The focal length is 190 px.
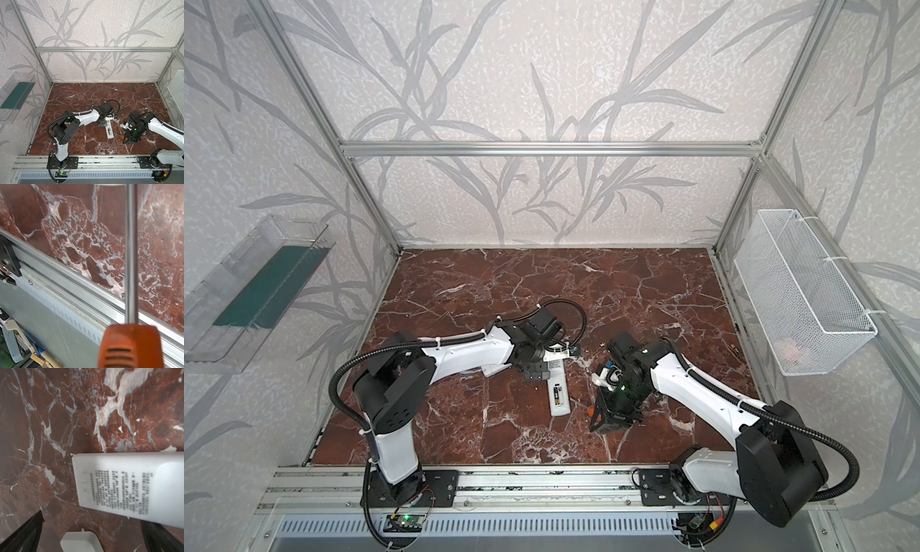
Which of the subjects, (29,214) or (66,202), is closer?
(66,202)

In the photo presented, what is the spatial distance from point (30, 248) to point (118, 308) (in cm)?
16.4

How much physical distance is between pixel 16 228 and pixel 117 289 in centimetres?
18.3

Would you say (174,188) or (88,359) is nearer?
(174,188)

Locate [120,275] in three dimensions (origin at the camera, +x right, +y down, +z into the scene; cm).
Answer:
(2.8, 0.0, 19.0)

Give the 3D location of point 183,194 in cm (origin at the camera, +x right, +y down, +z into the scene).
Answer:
(5.3, -4.4, 11.1)

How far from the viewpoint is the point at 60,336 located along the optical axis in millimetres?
455

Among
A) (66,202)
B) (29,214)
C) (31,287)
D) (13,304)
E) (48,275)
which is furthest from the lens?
(13,304)

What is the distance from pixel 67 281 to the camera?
0.281 meters

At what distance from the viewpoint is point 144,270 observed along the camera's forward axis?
16.3 cm

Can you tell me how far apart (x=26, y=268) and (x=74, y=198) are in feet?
0.705

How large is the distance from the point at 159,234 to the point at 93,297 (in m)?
0.136

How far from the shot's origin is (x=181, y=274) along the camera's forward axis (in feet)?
0.447

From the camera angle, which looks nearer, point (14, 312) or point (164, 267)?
point (164, 267)

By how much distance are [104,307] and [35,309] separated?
0.889ft

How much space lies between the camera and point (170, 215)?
122 mm

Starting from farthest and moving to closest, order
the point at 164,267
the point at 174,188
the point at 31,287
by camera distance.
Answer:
the point at 31,287 → the point at 164,267 → the point at 174,188

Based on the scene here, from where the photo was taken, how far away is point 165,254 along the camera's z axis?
0.139m

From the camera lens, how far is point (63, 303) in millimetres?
327

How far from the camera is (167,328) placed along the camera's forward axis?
177 millimetres

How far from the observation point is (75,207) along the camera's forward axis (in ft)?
0.623

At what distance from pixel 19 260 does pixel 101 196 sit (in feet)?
0.856

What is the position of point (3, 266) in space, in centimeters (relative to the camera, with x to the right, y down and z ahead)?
(-17.0, -1.3, 44.0)
